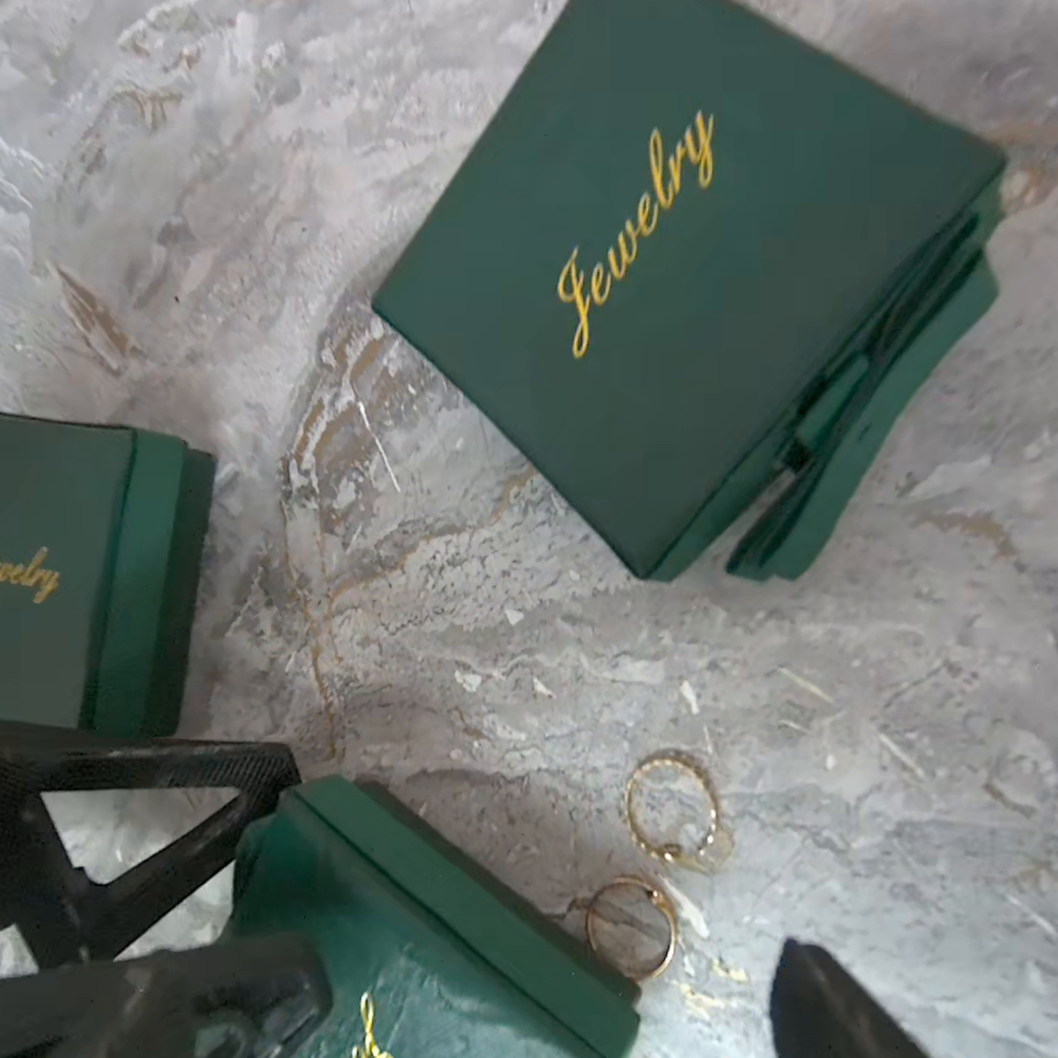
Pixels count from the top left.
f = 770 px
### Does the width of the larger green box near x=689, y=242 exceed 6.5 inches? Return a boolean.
false

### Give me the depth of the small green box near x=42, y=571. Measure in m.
0.22 meters

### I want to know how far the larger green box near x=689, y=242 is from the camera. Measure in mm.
143 millimeters

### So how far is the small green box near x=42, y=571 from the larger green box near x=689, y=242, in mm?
188 millimeters

